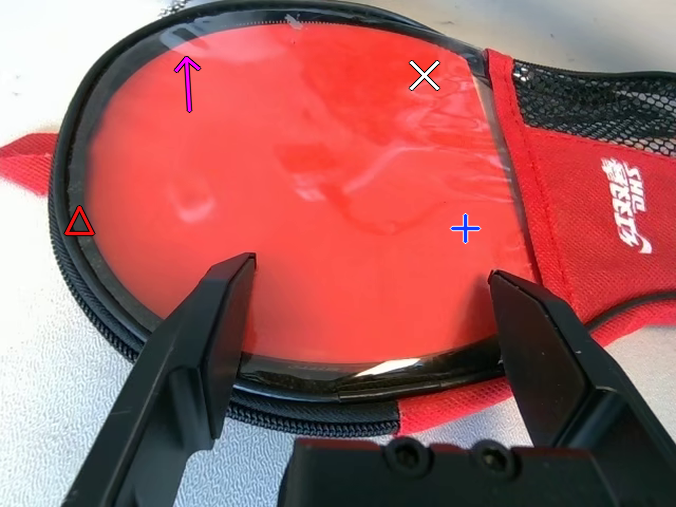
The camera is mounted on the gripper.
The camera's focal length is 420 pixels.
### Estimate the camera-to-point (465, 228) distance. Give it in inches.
5.8 inches

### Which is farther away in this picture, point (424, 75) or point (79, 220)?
point (424, 75)

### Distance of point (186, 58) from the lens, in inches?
6.7 inches

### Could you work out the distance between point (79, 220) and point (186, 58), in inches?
3.3 inches

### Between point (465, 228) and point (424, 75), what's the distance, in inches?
2.9 inches

